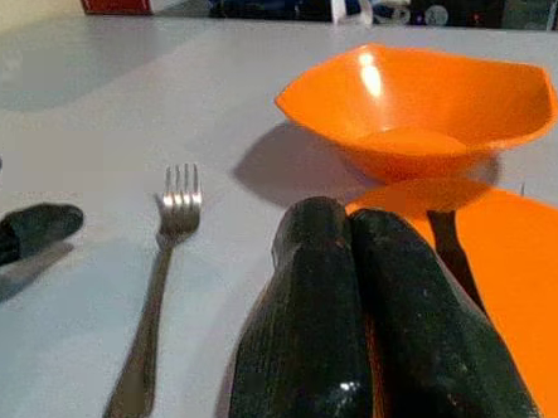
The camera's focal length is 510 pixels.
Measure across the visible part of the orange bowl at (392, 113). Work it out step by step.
Real span ≈ 17.1 cm
Endpoints: (276, 100), (547, 132)
Span in pixels = √((547 − 276)² + (132 − 100)²) = 273 px
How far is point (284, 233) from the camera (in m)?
0.086
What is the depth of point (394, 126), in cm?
41.6
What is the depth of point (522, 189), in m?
0.342
